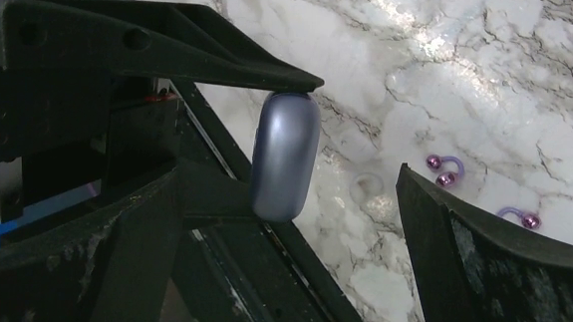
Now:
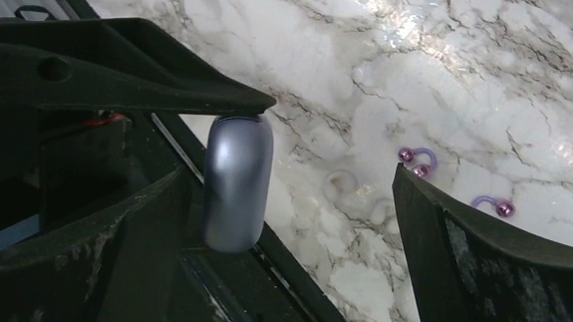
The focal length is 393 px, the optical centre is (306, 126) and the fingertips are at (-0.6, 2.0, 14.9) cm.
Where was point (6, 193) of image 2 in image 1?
[72, 160]
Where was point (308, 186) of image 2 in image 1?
[335, 187]
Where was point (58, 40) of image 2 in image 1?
[135, 18]
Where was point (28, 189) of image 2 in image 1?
[94, 154]
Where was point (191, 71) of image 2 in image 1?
[248, 53]
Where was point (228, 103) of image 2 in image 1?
[282, 80]
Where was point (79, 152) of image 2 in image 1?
[139, 125]
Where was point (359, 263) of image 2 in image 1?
[380, 266]
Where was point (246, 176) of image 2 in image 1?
[295, 149]
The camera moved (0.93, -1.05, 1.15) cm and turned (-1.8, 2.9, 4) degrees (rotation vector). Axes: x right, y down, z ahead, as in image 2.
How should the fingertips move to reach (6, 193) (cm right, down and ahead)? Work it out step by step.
Match in image 1: (72, 160)
Lens distortion: small
With the camera's turn undone = (72, 160) rotated by (1.8, -2.9, -4) degrees = (48, 166)
Parallax in x = 48 - 6 = 42 px
Pixels from centre = 48 - 306 = -258 px
Depth = (focal length × move right - pixels from centre × move ahead) / parallax = (393 × 0.93 - (-258) × 1.15) / 42 = (365.49 - (-296.7)) / 42 = 662.19 / 42 = 15.8 cm
Right of the camera ≈ -12.3 cm
Down from the camera ≈ 2.7 cm
From the fingertips = (right, down, depth) - fingertips = (-12.3, 2.7, 15.8) - (-0.6, 2.0, 14.9) = (-11.7, 0.7, 0.9) cm
Is that point where the fingertips would close? no
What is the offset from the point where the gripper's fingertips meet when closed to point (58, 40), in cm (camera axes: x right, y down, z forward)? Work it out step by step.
Match in image 1: (135, 18)
Lens distortion: small
With the camera's turn undone = (135, 18) rotated by (1.8, -2.9, -4) degrees = (101, 15)
Parallax in x = 101 - 58 = 43 px
Pixels from centre = 101 - 306 = -205 px
Depth = (focal length × move right - pixels from centre × move ahead) / parallax = (393 × 0.93 - (-205) × 1.15) / 43 = (365.49 - (-235.75)) / 43 = 601.24 / 43 = 14.0 cm
Right of the camera ≈ -9.0 cm
Down from the camera ≈ -3.1 cm
From the fingertips = (right, down, depth) - fingertips = (-9.0, -3.1, 14.0) - (-0.6, 2.0, 14.9) = (-8.4, -5.1, -0.9) cm
Is that point where the fingertips would close? no
